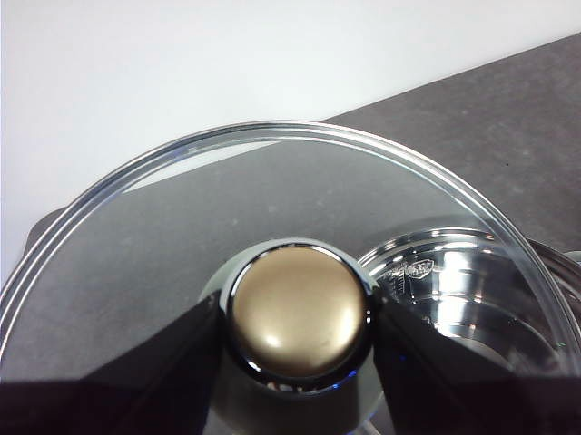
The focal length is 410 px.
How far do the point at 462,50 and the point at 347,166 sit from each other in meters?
0.331

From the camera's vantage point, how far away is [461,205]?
186 millimetres

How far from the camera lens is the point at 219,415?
114 millimetres

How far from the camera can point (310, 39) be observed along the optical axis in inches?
27.84

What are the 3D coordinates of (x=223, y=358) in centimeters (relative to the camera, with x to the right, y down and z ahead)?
(-2.1, 4.0, 11.7)

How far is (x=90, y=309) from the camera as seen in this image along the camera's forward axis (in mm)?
615

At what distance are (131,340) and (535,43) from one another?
917mm

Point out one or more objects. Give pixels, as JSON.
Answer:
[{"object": "glass lid", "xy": [182, 208]}]

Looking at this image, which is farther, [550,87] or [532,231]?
[550,87]

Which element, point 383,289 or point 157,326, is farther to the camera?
point 157,326

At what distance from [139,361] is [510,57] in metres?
1.013

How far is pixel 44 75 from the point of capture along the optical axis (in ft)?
2.076

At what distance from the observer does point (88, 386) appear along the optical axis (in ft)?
0.196

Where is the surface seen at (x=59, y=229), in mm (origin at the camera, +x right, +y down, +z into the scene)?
(-99, 5, 172)

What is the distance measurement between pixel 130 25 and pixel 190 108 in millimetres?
155

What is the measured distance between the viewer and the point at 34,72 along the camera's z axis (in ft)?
2.049

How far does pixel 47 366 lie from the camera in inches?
21.89

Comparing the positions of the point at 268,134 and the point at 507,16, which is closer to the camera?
the point at 268,134
